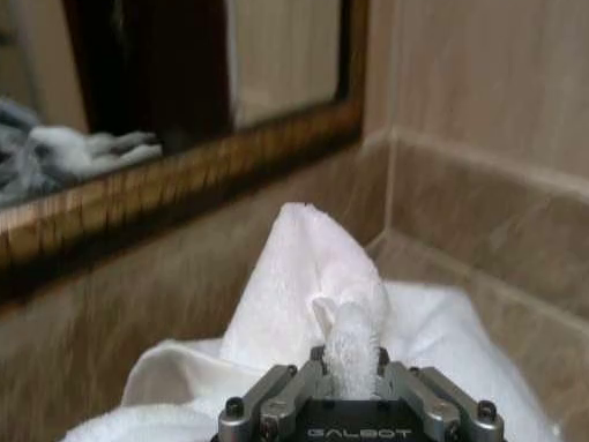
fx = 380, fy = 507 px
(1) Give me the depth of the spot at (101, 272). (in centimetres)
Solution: 27.4 centimeters
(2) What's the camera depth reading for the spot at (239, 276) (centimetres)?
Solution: 36.9 centimeters
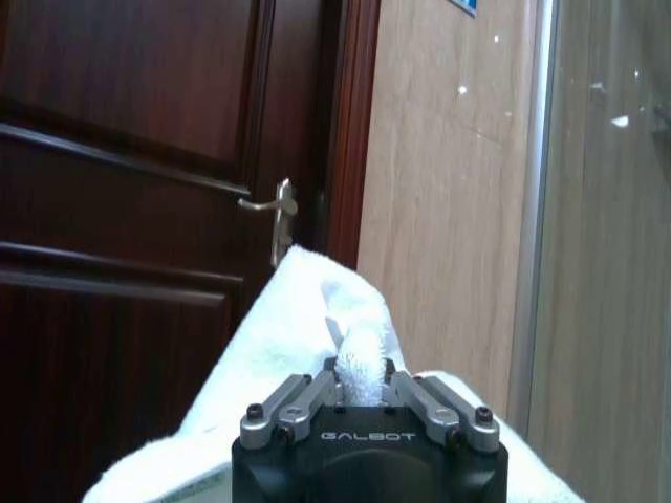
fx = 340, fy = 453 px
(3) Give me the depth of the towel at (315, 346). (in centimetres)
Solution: 21.3 centimeters
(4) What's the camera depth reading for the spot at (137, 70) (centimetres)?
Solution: 61.4 centimeters
